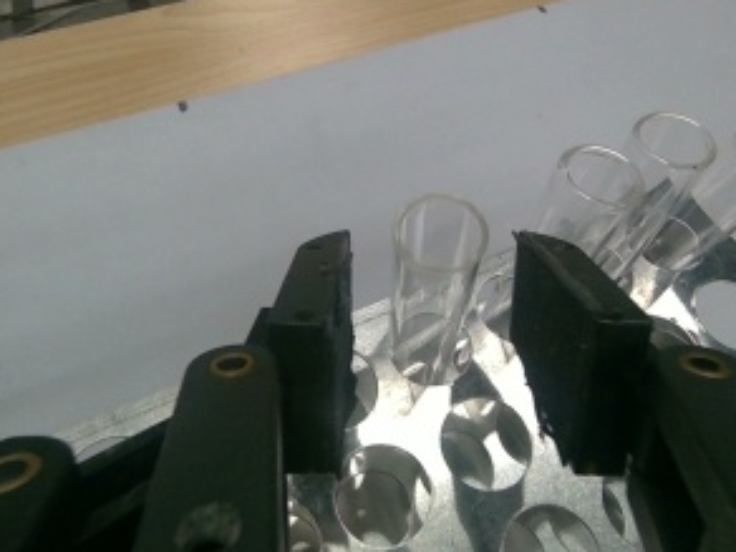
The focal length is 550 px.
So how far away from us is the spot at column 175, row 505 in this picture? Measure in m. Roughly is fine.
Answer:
0.05 meters
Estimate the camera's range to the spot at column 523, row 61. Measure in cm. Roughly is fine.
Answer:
28 centimeters
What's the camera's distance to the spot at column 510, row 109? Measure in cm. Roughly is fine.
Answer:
26 centimeters
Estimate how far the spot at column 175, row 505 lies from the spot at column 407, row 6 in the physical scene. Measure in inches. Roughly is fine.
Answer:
13 inches
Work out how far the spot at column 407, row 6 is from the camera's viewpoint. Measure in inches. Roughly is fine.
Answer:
13 inches
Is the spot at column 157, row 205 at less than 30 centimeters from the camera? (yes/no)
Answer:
yes
